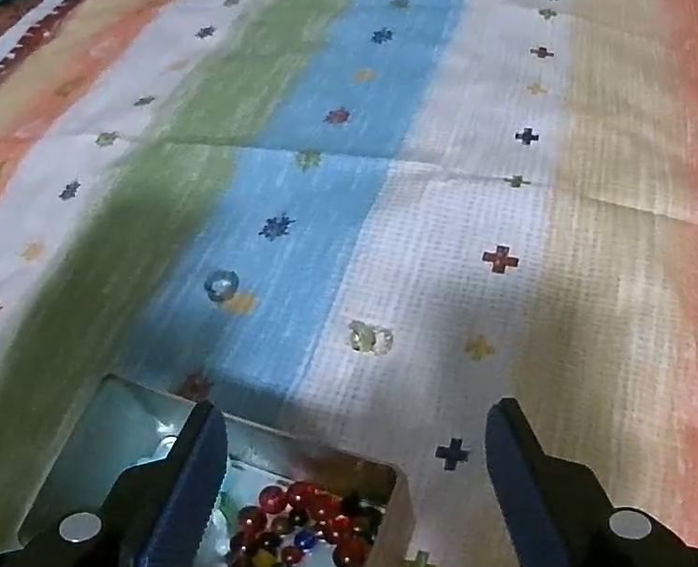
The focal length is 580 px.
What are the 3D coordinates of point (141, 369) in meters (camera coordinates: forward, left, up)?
(0.312, 0.119, -0.049)

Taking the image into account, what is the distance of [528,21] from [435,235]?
26.8 cm

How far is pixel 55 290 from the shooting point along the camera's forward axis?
355mm

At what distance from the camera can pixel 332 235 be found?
1.140ft

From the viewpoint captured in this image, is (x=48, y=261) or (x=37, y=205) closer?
(x=48, y=261)

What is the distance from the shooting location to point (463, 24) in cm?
47.1

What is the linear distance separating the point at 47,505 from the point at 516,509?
0.667 ft

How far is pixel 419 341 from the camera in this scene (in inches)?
11.66

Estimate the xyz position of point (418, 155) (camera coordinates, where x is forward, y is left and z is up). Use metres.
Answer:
(0.376, -0.046, 0.085)

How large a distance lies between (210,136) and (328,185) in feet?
0.395

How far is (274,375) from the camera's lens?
300mm

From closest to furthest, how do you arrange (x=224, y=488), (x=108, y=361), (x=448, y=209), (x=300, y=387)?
(x=224, y=488) < (x=300, y=387) < (x=108, y=361) < (x=448, y=209)

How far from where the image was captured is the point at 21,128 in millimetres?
496

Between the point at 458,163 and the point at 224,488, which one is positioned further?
the point at 458,163

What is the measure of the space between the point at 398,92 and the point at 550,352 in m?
0.242

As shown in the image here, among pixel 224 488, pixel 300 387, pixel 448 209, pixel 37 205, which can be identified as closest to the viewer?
pixel 224 488

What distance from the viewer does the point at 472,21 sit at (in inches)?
18.60

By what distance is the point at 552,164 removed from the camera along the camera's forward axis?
0.352 metres

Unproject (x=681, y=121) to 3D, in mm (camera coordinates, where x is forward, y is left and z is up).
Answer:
(362, -245, 120)

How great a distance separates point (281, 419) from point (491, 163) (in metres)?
0.208

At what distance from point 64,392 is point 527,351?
261mm

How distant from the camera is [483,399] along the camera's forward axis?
0.271 metres

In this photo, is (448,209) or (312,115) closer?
(448,209)
